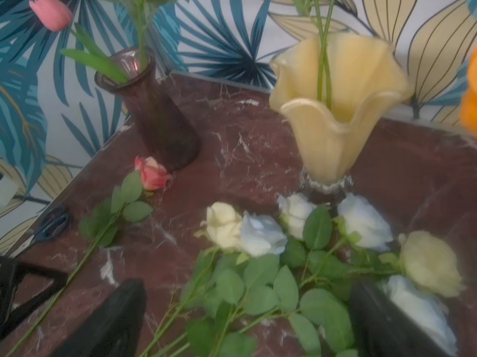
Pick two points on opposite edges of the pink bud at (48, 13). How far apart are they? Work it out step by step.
True size ≈ 3.7 cm
Endpoints: (40, 20), (62, 2)
Apparent size = √((62 - 40)² + (20 - 2)²) = 28 px
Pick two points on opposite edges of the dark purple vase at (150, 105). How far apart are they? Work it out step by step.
True size ≈ 22.6 cm
Endpoints: (114, 55), (191, 161)
Apparent size = √((191 - 114)² + (161 - 55)²) = 131 px
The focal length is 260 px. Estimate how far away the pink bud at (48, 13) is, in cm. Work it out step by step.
Distance from the camera = focal length × true size / apparent size = 260 × 3.7 / 28 = 34.4 cm
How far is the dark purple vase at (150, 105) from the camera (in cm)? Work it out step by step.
Distance from the camera = focal length × true size / apparent size = 260 × 22.6 / 131 = 44.9 cm
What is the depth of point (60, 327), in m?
0.398
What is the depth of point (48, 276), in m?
0.279
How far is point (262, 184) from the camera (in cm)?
47.7
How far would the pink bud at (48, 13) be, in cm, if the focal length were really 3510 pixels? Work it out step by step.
Distance from the camera = focal length × true size / apparent size = 3510 × 3.7 / 28 = 463.8 cm
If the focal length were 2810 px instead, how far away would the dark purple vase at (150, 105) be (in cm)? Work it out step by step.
Distance from the camera = focal length × true size / apparent size = 2810 × 22.6 / 131 = 484.8 cm
